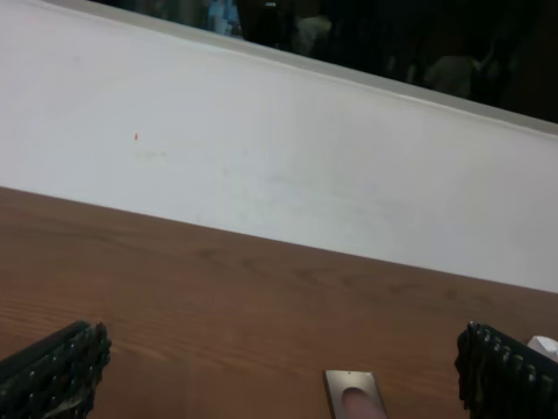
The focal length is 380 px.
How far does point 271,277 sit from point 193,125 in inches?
12.70

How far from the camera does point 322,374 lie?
546 millimetres

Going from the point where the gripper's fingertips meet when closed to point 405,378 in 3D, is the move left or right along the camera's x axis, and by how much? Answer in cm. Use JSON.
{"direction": "right", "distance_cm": 19.4}

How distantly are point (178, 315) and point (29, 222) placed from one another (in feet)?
1.14

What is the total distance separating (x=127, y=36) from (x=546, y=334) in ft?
3.24

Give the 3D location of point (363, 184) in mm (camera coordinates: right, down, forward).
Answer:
(174, -52, 780)

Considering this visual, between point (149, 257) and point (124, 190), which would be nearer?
point (149, 257)

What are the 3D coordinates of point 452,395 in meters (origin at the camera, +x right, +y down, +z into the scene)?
(0.264, 0.282, 0.566)

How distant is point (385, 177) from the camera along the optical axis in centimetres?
77.5

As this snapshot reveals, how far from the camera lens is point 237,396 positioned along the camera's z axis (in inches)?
19.03

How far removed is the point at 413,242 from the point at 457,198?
13.5cm

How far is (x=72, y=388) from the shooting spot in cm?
8.7

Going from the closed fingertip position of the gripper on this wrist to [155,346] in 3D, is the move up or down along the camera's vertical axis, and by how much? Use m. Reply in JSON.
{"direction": "down", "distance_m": 0.154}

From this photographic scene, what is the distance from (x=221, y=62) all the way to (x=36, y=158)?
0.41 meters

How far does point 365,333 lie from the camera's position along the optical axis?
0.64 metres

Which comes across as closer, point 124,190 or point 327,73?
point 327,73

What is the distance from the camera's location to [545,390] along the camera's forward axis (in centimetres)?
6.6

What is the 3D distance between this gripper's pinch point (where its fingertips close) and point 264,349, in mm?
497

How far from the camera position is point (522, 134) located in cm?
74.2

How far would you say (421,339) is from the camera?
26.13 inches

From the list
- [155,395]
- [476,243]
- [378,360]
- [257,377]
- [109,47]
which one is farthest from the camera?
[476,243]

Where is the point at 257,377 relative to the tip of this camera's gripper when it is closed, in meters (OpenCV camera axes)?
(-0.029, 0.196, 0.419)

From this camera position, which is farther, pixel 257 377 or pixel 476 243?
pixel 476 243

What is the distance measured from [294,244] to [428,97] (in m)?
0.41

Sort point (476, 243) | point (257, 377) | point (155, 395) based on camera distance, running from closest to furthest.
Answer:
point (155, 395), point (257, 377), point (476, 243)

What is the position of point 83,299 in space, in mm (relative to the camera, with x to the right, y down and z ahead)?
(-291, 134, 561)

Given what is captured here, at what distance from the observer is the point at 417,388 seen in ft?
1.85
